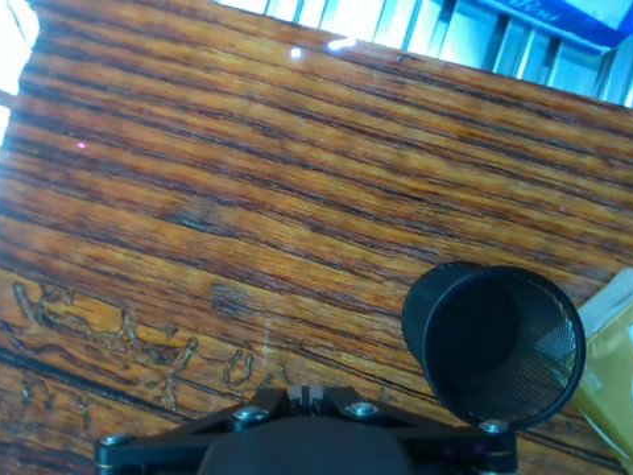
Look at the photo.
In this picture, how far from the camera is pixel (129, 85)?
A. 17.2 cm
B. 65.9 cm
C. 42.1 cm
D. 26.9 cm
C
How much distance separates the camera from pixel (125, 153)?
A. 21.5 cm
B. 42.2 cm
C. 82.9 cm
B
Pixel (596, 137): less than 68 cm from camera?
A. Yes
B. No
A
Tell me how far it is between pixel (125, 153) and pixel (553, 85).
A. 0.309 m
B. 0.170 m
A
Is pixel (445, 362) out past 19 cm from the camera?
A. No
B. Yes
B
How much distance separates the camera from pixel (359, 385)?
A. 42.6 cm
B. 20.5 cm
A
